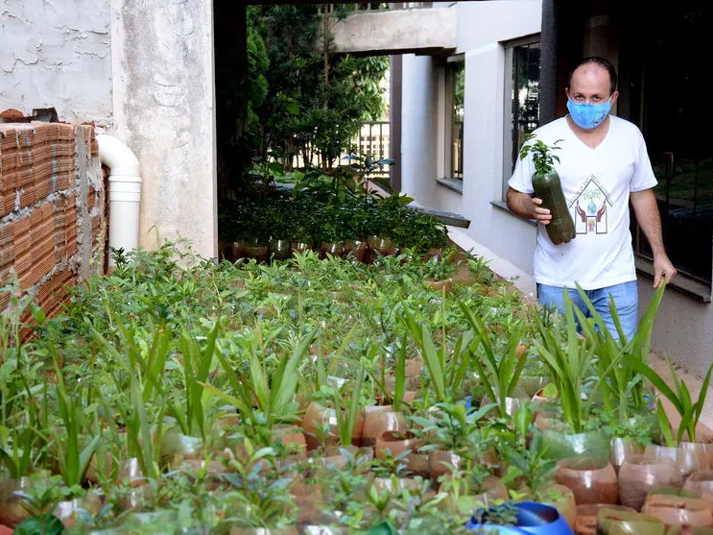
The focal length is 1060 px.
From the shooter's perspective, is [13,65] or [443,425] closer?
[443,425]

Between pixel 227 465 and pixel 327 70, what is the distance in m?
14.4

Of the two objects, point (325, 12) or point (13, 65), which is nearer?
point (13, 65)

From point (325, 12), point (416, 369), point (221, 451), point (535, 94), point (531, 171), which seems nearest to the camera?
point (221, 451)

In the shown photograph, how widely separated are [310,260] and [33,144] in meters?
1.54

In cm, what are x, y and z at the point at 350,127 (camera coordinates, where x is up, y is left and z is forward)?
(211, 9, 1598)

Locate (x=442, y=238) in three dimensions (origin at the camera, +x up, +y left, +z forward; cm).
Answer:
(19, -58, 717)

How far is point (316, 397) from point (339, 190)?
748 centimetres

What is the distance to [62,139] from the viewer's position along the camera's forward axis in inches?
159

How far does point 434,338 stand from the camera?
3173 mm

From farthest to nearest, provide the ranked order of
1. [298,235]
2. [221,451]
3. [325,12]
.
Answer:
1. [325,12]
2. [298,235]
3. [221,451]

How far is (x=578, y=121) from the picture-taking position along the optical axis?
435 cm

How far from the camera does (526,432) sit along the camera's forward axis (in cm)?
213

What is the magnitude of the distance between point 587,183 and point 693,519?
2.62 metres

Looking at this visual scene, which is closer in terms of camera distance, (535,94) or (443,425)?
(443,425)

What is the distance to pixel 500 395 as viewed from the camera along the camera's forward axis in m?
2.32

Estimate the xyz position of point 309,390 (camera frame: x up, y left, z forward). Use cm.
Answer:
(-28, 11, 244)

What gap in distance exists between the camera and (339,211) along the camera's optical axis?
309 inches

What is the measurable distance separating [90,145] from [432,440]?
302 cm

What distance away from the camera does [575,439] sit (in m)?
2.10

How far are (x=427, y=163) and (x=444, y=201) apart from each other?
1.35 metres

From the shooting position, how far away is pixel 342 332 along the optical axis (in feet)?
10.6

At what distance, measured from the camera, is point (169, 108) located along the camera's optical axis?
16.4 ft
